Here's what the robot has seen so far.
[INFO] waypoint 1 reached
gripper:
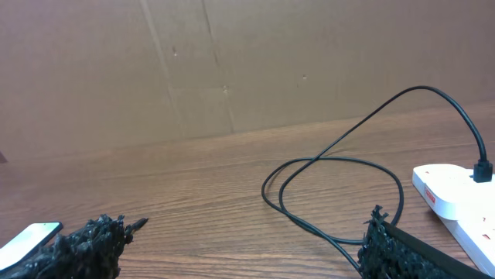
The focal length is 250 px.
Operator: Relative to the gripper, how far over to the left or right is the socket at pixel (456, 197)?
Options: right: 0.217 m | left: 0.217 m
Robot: right: 0.217 m
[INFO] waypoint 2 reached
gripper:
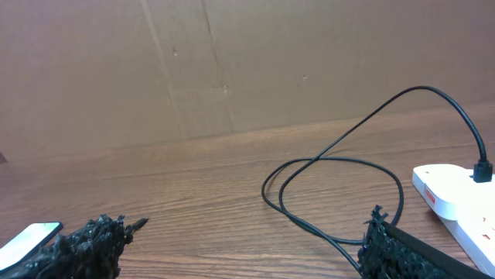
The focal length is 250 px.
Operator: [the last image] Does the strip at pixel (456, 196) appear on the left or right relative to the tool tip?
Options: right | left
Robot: right
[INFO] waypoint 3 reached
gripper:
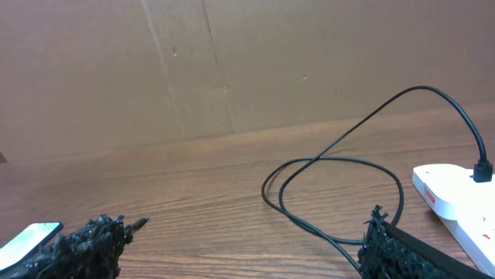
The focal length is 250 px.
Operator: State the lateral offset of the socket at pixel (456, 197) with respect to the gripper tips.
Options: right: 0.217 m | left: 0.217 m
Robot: right: 0.217 m
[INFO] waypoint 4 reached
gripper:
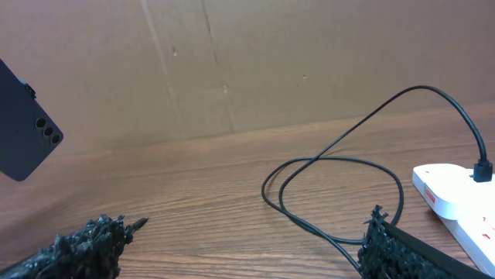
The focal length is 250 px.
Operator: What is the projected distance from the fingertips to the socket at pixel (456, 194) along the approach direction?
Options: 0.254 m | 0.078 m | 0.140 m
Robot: 0.140 m
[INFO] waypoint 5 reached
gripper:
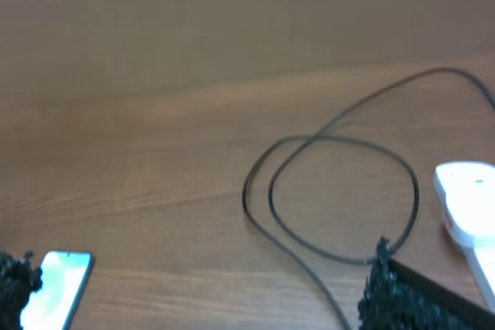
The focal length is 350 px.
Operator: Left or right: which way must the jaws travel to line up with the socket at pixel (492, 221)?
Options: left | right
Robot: right
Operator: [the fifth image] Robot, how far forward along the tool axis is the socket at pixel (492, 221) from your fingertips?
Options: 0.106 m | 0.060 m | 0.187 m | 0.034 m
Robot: 0.187 m
